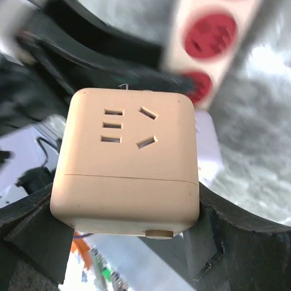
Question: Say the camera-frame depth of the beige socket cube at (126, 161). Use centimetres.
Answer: 9.3 cm

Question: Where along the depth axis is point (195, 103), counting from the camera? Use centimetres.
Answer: 21.2 cm

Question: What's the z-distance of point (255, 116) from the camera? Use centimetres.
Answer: 21.4 cm

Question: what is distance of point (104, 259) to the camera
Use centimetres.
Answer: 89.3 cm

